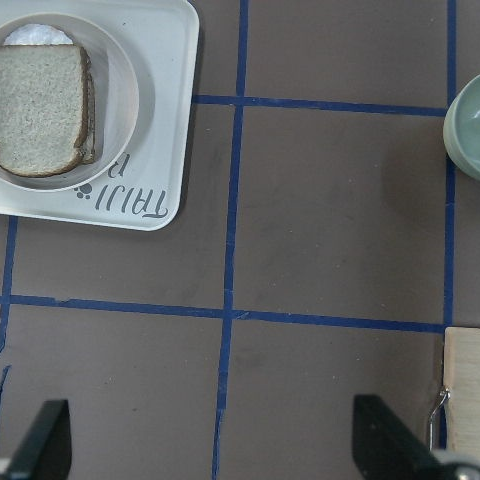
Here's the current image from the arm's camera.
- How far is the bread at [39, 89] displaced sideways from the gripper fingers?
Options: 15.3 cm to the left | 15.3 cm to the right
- 15.3 cm to the left
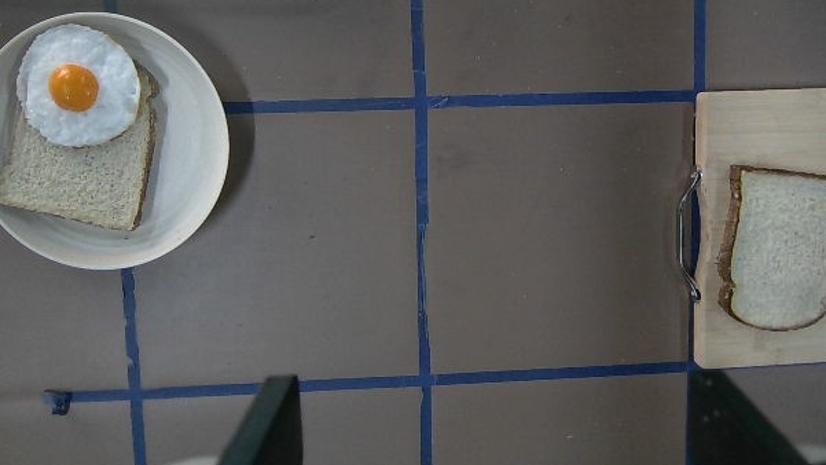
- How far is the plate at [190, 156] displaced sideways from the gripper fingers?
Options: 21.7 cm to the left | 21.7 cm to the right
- 21.7 cm to the left
